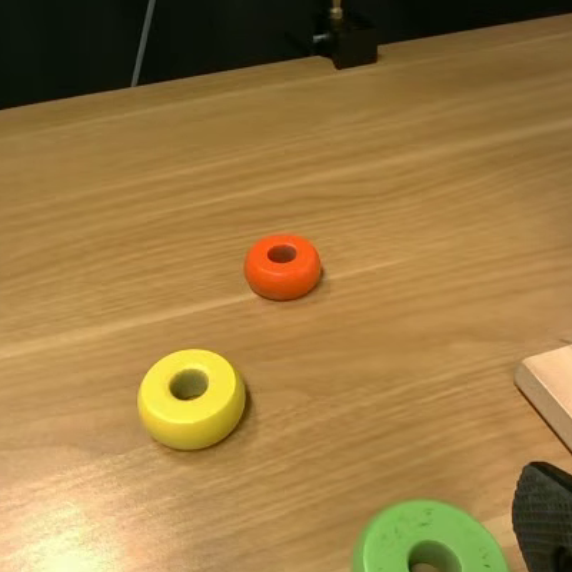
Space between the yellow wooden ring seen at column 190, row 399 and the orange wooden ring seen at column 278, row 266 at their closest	6.1 centimeters
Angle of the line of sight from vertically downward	49°
